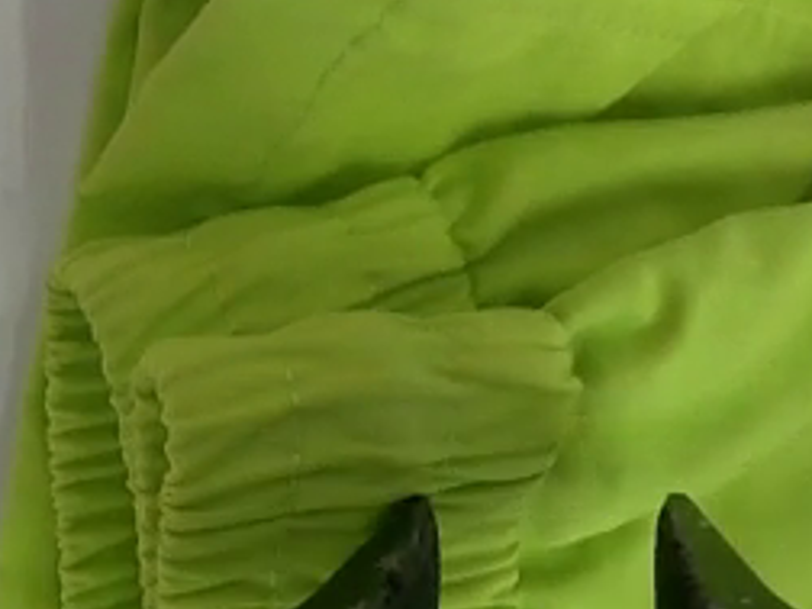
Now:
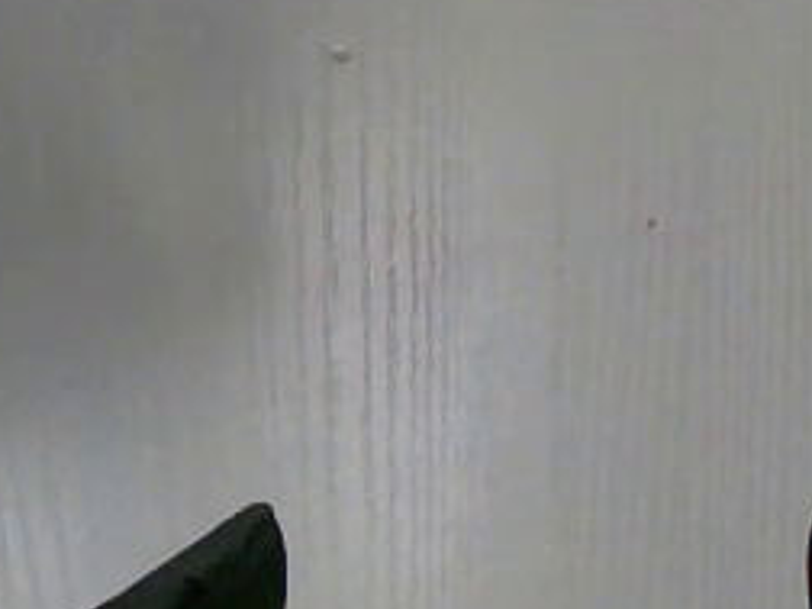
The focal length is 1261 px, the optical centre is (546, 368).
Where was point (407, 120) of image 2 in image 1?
out of view
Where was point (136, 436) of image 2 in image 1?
out of view
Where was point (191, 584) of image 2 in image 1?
on the gripper
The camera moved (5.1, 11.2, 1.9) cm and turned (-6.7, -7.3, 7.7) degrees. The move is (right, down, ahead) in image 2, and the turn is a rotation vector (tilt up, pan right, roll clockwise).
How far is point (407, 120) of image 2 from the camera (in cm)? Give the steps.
In image 1: out of view, so can't triangulate
Estimated depth ≈ 20.7 cm
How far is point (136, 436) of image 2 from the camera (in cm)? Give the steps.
In image 1: out of view, so can't triangulate
Estimated depth ≈ 19.8 cm
